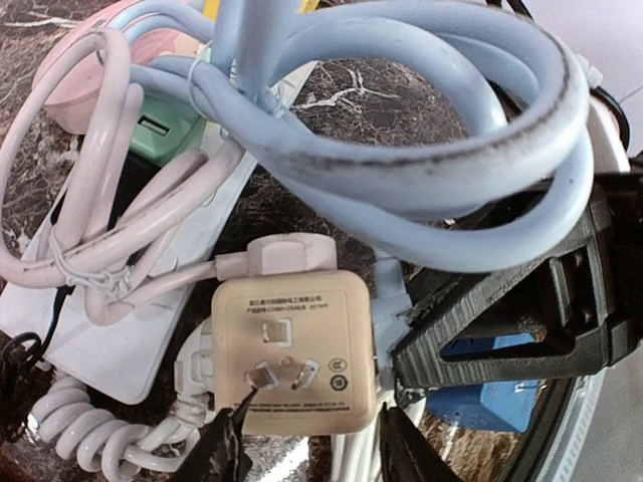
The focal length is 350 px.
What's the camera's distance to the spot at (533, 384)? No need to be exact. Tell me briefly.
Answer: 7 inches, roughly.
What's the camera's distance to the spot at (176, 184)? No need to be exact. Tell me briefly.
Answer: 3 inches, roughly.
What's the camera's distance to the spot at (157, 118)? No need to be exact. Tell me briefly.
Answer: 4 inches, roughly.
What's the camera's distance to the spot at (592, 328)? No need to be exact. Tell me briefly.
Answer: 3 inches, roughly.
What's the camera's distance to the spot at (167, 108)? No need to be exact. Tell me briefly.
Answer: 4 inches, roughly.
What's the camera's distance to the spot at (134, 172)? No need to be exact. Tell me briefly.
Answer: 4 inches, roughly.
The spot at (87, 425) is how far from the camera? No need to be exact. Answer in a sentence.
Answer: It's 4 inches away.
